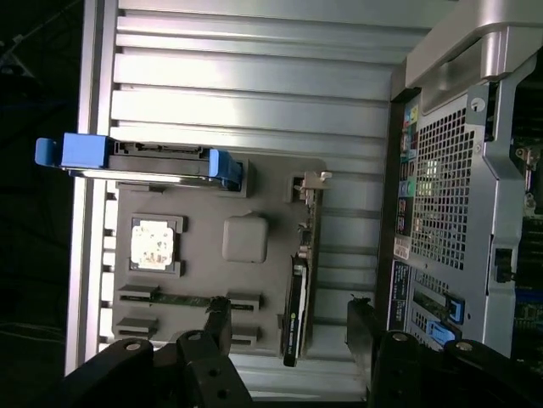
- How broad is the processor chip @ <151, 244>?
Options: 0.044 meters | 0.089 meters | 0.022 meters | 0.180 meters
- 0.044 meters
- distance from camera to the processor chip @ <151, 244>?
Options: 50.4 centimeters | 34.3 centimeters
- 34.3 centimeters
